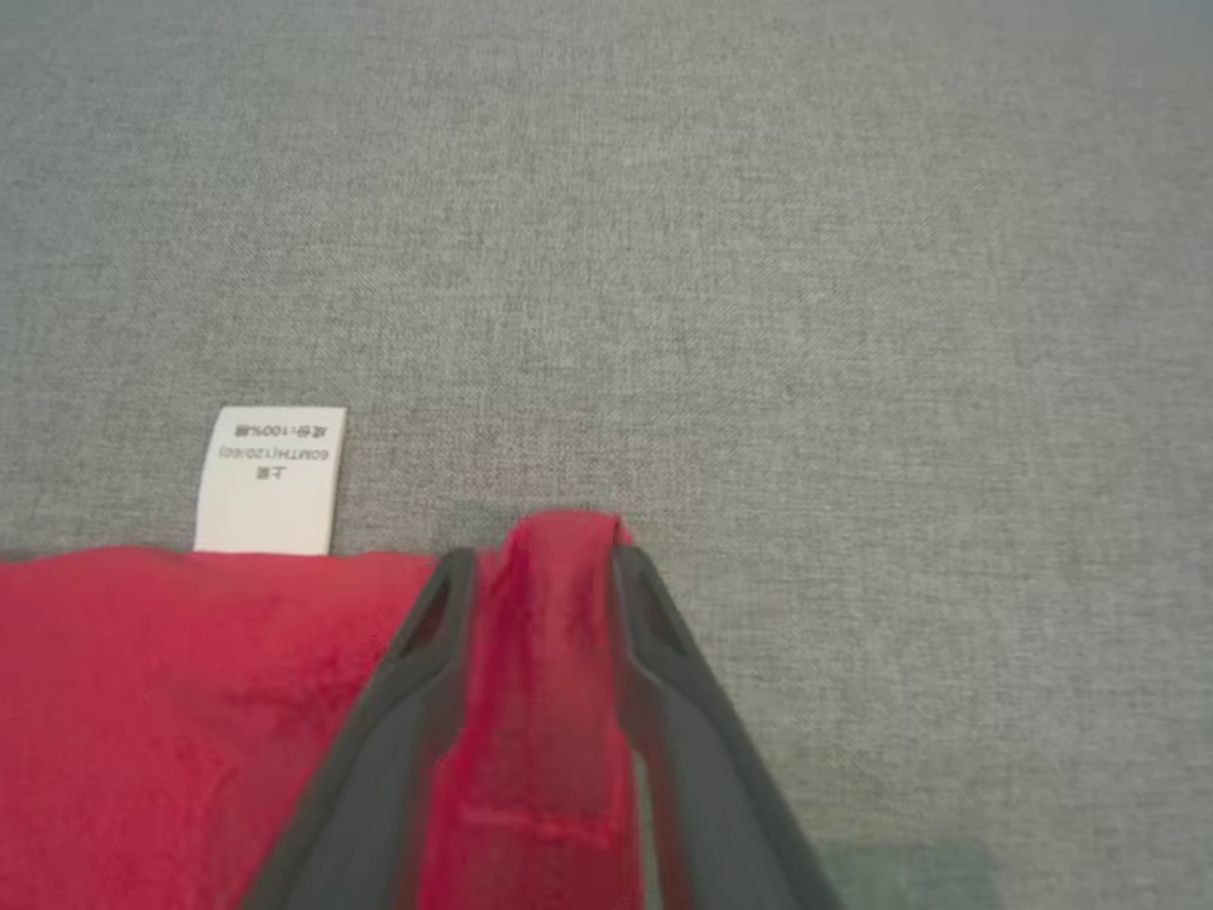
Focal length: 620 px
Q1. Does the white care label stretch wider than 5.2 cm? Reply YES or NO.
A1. NO

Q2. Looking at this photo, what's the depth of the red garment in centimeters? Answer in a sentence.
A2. I'd estimate 10 cm.

